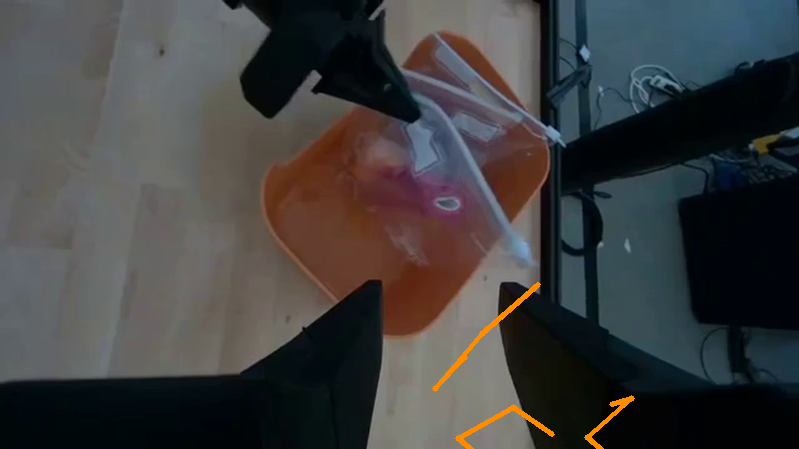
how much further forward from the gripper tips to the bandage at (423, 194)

0.268 meters

